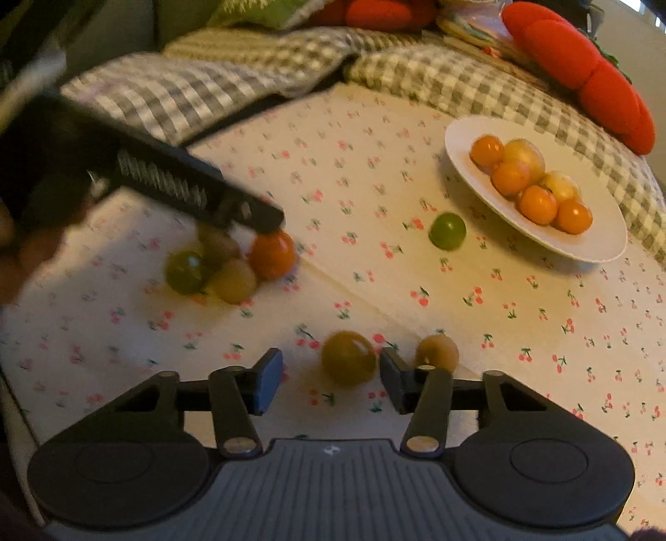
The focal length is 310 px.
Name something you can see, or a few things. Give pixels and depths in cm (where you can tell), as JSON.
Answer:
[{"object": "small tan-brown fruit", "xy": [437, 352], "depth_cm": 16.1}, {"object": "shallow white plate", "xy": [600, 246]}, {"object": "round olive-amber fruit", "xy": [349, 358], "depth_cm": 14.1}, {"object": "round green fruit", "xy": [448, 230], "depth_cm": 21.6}]

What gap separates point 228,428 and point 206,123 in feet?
1.12

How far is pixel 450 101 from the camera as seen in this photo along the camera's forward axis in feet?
1.14

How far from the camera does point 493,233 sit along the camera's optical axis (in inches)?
9.53

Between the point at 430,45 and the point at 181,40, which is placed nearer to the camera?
the point at 430,45

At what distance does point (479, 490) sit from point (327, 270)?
7.19 inches

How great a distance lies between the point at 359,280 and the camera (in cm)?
21.1

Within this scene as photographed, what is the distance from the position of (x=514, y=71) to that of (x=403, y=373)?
1.816 feet

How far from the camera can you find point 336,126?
0.33 meters

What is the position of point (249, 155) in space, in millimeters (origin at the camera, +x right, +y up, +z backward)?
(-85, 133, -296)

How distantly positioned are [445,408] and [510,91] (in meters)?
0.44

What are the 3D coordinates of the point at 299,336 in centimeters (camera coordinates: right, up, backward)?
(-1.9, -3.3, -18.7)

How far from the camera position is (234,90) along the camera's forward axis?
31.1cm

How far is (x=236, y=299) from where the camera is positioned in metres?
0.19

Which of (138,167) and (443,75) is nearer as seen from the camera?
(138,167)

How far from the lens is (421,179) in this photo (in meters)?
0.28

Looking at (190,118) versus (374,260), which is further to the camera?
(190,118)

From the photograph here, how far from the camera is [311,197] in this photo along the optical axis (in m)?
0.26
